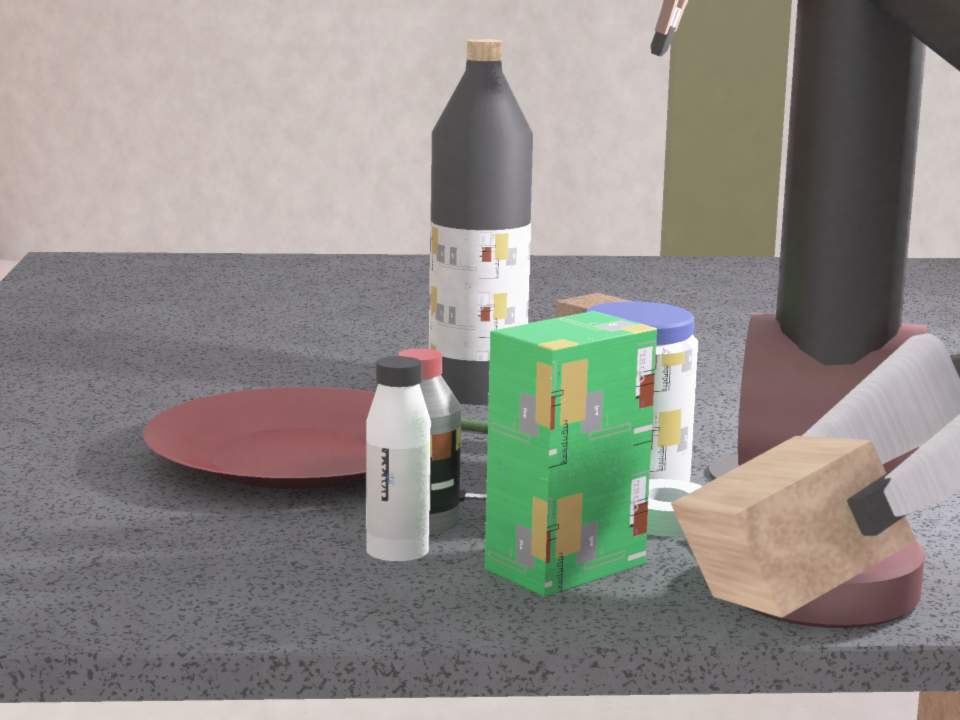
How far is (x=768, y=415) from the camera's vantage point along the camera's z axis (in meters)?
1.005

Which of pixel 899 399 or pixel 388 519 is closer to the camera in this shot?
pixel 899 399

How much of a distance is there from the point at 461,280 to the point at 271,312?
402mm

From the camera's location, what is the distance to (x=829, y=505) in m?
0.500

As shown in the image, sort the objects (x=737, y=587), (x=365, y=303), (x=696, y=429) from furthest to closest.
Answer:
(x=365, y=303), (x=696, y=429), (x=737, y=587)

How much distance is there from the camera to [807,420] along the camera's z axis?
1000 millimetres

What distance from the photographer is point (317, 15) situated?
4949 mm

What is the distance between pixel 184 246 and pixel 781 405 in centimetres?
446.0

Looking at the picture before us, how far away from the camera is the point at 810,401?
0.999 m

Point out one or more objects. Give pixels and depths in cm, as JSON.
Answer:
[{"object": "plate", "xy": [269, 436], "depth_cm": 135.0}, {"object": "plug", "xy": [664, 39], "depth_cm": 135.7}]

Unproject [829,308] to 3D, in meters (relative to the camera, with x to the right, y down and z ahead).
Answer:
(0.208, -0.031, 0.992)

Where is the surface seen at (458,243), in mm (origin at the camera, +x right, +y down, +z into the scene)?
(-18, -100, 1431)

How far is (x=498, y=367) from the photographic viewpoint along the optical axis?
41.49 inches

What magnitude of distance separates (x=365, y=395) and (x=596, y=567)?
0.380 meters

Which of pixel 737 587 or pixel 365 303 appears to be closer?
pixel 737 587

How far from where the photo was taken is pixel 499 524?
42.41 inches

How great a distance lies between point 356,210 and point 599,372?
4.061 meters

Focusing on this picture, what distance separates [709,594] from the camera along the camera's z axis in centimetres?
106.5
